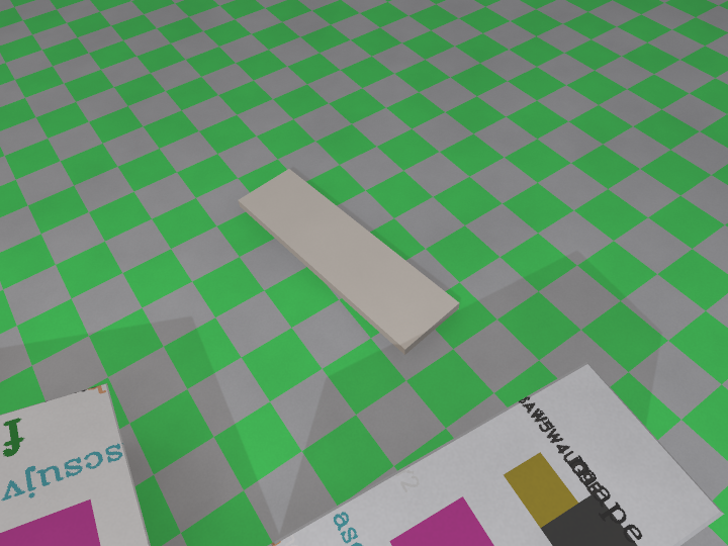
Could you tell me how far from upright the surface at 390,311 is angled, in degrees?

90

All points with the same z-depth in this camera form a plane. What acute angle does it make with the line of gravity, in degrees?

53

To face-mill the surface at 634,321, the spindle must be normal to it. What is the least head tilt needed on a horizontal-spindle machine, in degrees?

90

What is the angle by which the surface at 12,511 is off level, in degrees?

14

